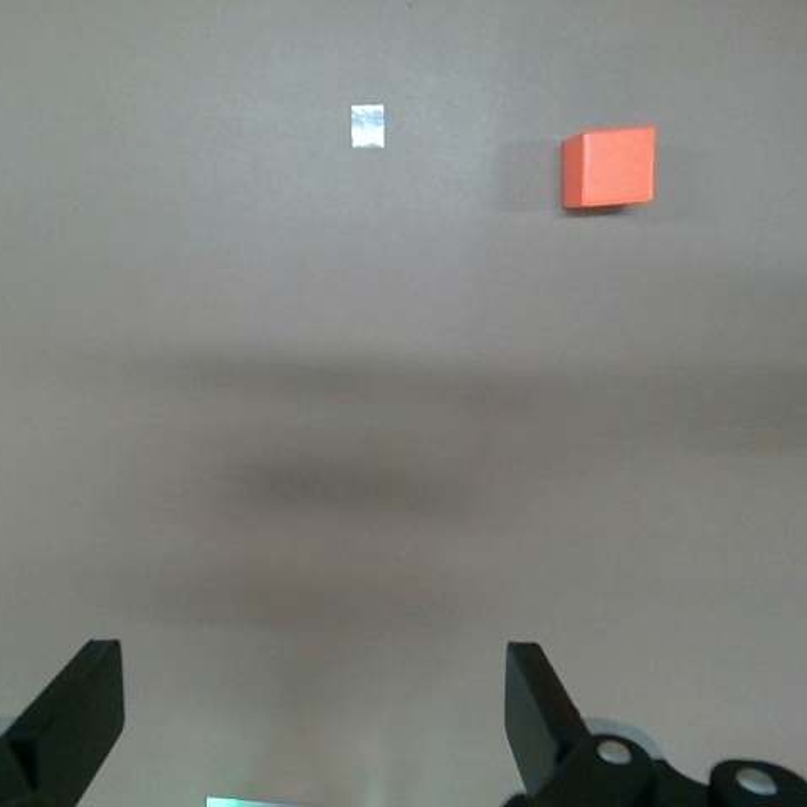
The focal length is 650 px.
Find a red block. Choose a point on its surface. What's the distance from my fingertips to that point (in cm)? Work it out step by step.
Where the fingertips would meet: pixel (315, 657), depth ≈ 16.4 cm
Red block: pixel (607, 160), depth ≈ 44.7 cm
Forward = object depth - fingertip depth = 44.7 - 16.4 = 28.3 cm
Right of the fingertips ≈ 18.4 cm
Down from the fingertips ≈ -23.5 cm
Total distance = sqrt(forward^2 + right^2 + down^2) = sqrt(28.3^2 + 18.4^2 + (-23.5)^2) = 41.1 cm
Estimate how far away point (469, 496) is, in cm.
56.6
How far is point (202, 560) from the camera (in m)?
0.589
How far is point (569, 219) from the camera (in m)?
0.502
